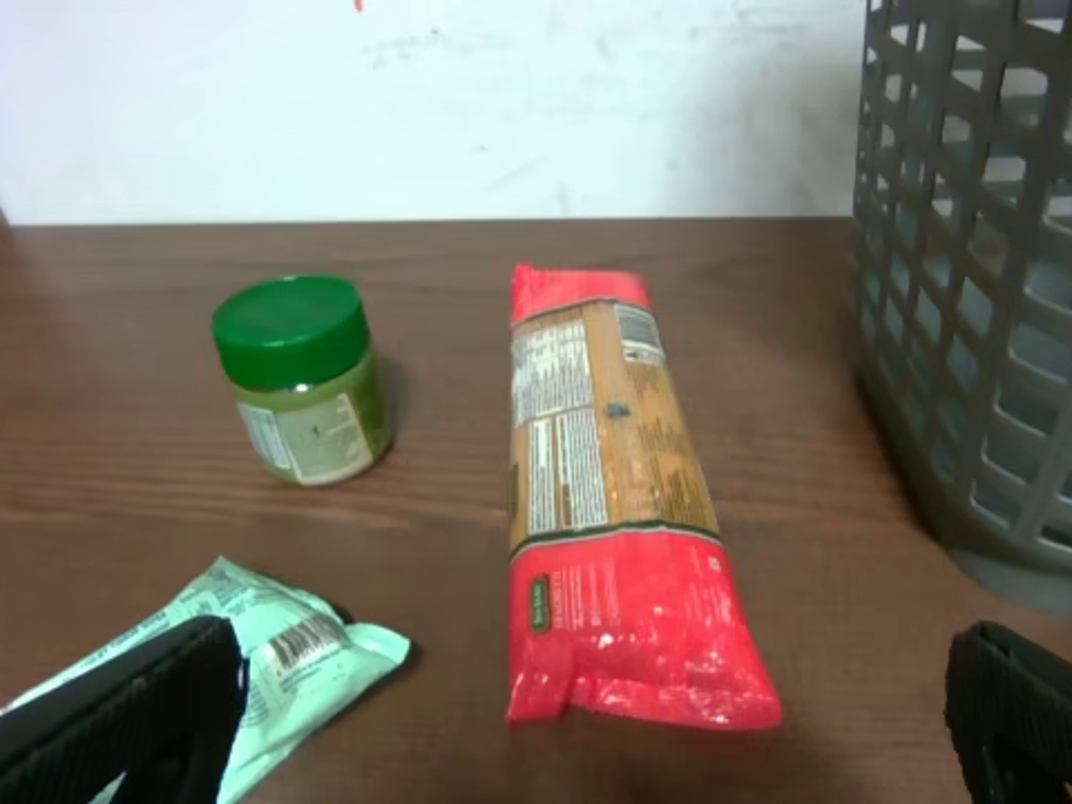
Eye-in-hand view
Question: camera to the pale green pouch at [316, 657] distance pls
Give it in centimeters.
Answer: 24.0 centimeters from the camera.

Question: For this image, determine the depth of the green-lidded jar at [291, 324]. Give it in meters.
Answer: About 0.318 meters from the camera.

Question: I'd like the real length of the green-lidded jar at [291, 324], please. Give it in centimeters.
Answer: 10.1 centimeters.

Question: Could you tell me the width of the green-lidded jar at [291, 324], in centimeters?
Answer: My estimate is 6.0 centimeters.

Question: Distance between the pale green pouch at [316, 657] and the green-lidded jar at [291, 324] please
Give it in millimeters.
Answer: Just about 148 millimeters.

